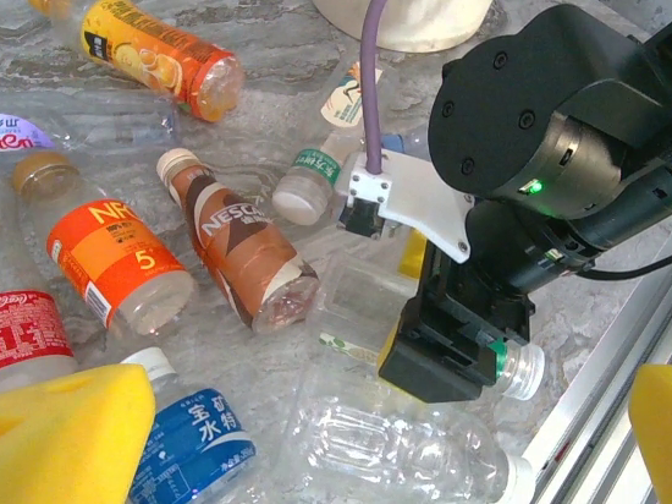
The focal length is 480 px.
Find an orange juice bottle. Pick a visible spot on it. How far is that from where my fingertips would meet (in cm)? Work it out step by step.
Where the fingertips would meet: pixel (390, 391), depth ≈ 9.3 cm
Orange juice bottle: pixel (146, 45), depth ≈ 39.3 cm
Ahead = object depth - fingertip depth = 39.3 - 9.3 = 30.0 cm
Right of the fingertips ≈ -19.8 cm
Down from the fingertips ≈ -17.1 cm
Straight-line distance = √(ahead² + right² + down²) = √(30.0² + (-19.8)² + (-17.1)²) = 39.8 cm
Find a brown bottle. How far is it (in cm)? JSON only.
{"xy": [238, 258], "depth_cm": 30.8}
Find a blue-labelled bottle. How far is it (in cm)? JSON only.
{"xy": [194, 448], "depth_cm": 24.6}
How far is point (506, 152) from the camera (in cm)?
15.7
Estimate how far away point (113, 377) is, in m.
0.082
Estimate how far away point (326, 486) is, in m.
0.302
